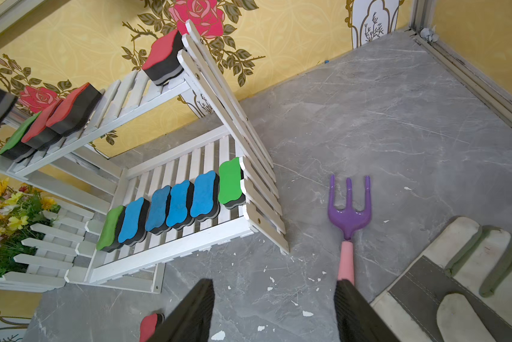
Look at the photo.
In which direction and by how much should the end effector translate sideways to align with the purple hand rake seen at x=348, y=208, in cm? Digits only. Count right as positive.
+14
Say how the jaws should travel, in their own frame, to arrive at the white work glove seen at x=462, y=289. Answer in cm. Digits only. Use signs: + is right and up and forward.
[+24, -15, +11]
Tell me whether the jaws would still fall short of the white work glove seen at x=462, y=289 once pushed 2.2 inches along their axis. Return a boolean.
true
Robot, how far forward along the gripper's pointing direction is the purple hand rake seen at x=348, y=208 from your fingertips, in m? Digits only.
0.24
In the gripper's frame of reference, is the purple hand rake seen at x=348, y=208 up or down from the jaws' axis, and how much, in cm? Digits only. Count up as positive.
-12
